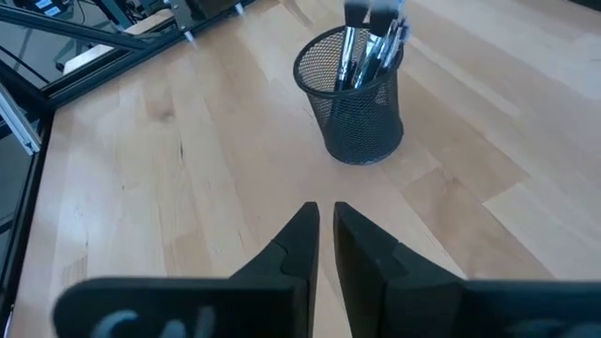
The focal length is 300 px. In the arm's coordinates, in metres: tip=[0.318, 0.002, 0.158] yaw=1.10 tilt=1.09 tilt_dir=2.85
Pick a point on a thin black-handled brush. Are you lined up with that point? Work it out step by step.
Thin black-handled brush: at (378, 24)
Spot straight below the gripper: (384, 325)
Gap right in the picture ≈ 0.045 m
Gap up in the picture ≈ 0.191 m
Picture right, in the arm's axes = (cos(yaw), sin(yaw)) = (cos(1.10), sin(1.10)) = (0.454, 0.891)
Picture up, in the arm's axes = (-sin(yaw), cos(yaw)) = (-0.891, 0.454)
Move = gap right × picture right + gap up × picture up = 0.045 × (0.454, 0.891) + 0.191 × (-0.891, 0.454) = (-0.150, 0.127) m
Goal = tip + move = (0.318, 0.002) + (-0.150, 0.127) = (0.168, 0.129) m
Distance to move = √((-0.150)² + 0.127²) = 0.197 m
Lined up (within 0.02 m)? 0.197 ≥ 0.02, so no
